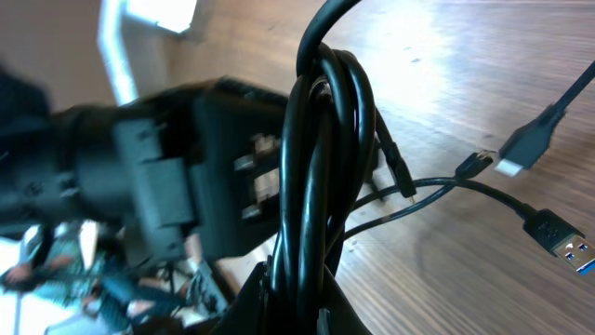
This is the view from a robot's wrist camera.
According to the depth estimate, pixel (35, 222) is 13.5 centimetres from the camera.
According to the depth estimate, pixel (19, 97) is 13.1 centimetres from the camera.
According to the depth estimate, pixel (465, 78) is 24.8 centimetres from the camera.
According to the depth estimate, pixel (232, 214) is 11.5 centimetres from the camera.
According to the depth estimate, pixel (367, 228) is 31.0 centimetres from the camera.
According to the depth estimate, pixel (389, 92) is 29.9 centimetres from the camera.
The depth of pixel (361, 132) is 8.4 centimetres.
